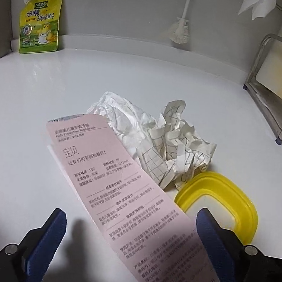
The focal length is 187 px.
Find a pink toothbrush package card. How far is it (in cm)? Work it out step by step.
Pixel: (118, 198)
Edge pixels: (107, 242), (166, 193)
Apparent size = √((166 − 107)² + (242 − 193)²) = 77 px
Actual size ≈ 5.2 cm
Distance = focal length × actual size / apparent size = 187 × 5.2 / 77 = 12.6 cm
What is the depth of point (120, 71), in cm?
31.1
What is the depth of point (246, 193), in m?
0.167
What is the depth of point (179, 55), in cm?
37.3
